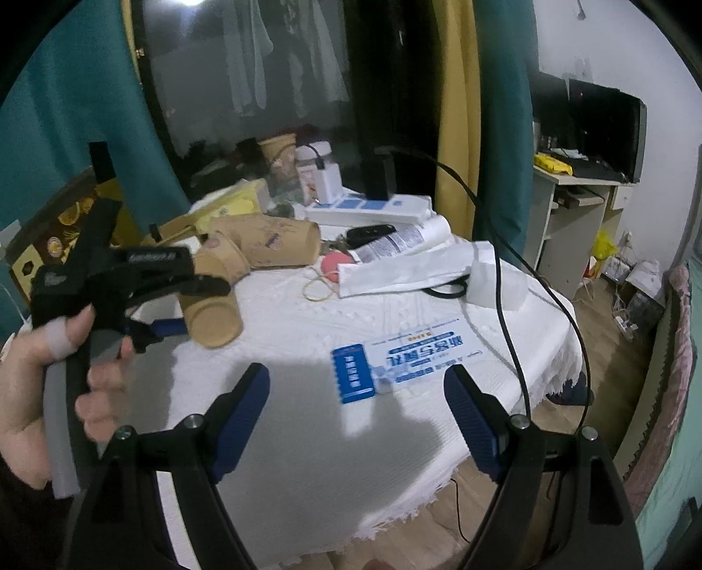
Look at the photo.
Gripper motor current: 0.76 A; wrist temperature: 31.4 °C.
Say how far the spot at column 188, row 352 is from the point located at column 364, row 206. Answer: 30.7 centimetres
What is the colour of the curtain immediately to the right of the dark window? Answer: Yellow
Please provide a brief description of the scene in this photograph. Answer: A cluttered table covered with a white cloth stands before a dark window in a room, with a hand holding a black and grey device at the left and dark gripper jaws in the foreground.
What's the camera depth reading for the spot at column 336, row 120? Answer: 94.3 centimetres
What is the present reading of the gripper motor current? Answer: The gripper motor current is 0.76 A.
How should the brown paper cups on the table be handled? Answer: They should be grasped gently by the sides to avoid crushing them.
